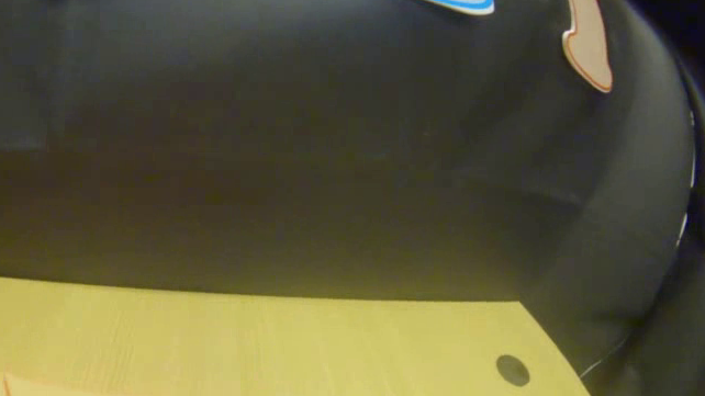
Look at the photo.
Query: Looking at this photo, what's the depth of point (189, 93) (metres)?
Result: 0.233
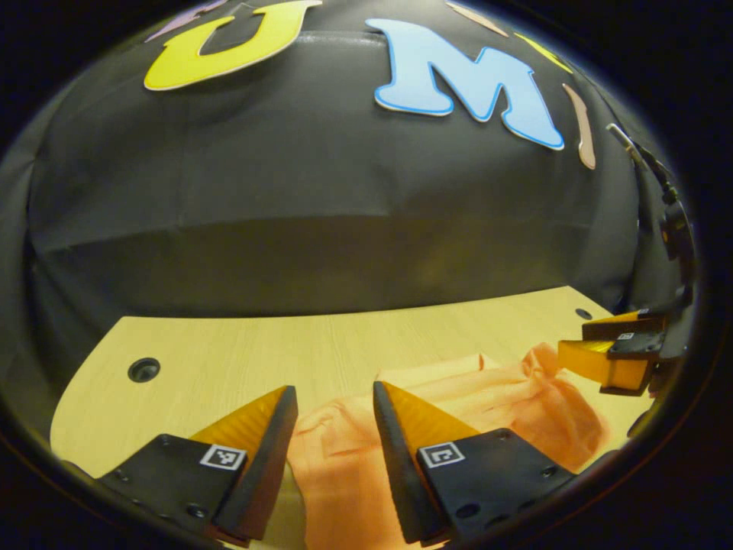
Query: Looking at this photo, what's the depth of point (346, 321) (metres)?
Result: 0.381
